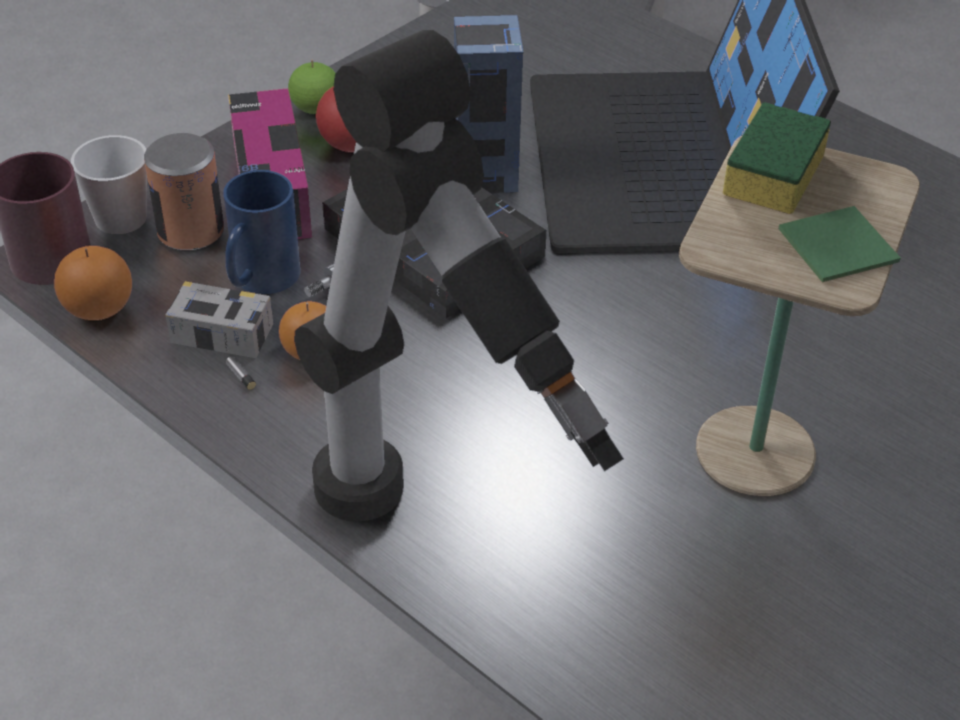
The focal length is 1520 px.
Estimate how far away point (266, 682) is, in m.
2.28
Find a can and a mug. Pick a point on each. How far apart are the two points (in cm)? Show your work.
Can: pixel (184, 191), depth ≈ 161.0 cm
Mug: pixel (261, 233), depth ≈ 156.3 cm
Gap in the image plane ≈ 10.1 cm
Depth gap = 161.0 - 156.3 = 4.7 cm
Straight-line distance = sqrt(gap in the image plane^2 + depth gap^2) = sqrt(10.1^2 + 4.7^2) = 11.1 cm
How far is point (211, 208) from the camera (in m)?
1.65
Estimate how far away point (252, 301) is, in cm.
155.2
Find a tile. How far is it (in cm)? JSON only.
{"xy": [838, 243], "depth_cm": 122.8}
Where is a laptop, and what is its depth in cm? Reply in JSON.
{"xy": [667, 130], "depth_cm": 181.9}
